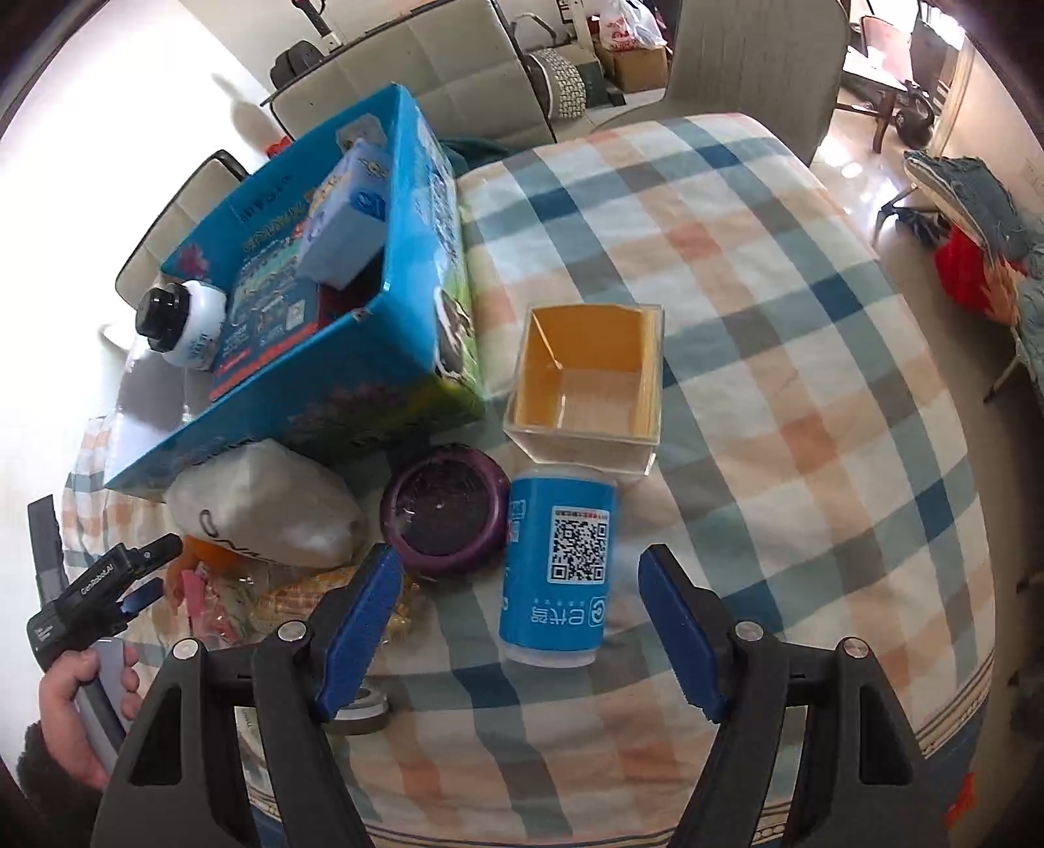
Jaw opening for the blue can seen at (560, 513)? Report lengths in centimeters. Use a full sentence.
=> The real width of the blue can seen at (560, 513) is roughly 4.4 cm.
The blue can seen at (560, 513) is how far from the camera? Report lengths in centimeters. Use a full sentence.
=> From where the picture was taken, the blue can seen at (560, 513) is about 16.3 cm away.
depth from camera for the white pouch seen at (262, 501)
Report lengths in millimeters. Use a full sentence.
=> The camera sees the white pouch seen at (262, 501) at a depth of 167 mm.
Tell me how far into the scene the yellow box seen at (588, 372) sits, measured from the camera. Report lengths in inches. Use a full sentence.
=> In this image, the depth of the yellow box seen at (588, 372) is roughly 8.8 in.
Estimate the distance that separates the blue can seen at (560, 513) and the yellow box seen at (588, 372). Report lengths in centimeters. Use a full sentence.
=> Measured point to point, the blue can seen at (560, 513) and the yellow box seen at (588, 372) are 9.3 cm apart.
